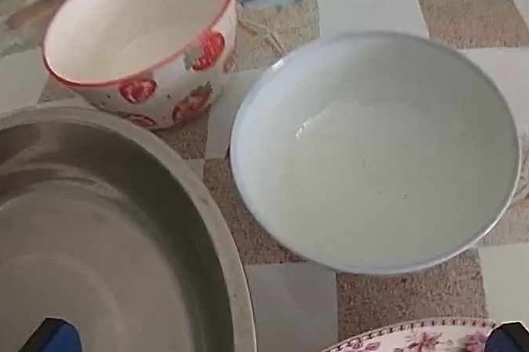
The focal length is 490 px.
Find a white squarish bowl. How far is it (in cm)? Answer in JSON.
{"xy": [372, 150], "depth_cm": 22.2}
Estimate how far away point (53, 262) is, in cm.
20.8
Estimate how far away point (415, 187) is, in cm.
21.4
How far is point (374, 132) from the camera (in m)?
0.221
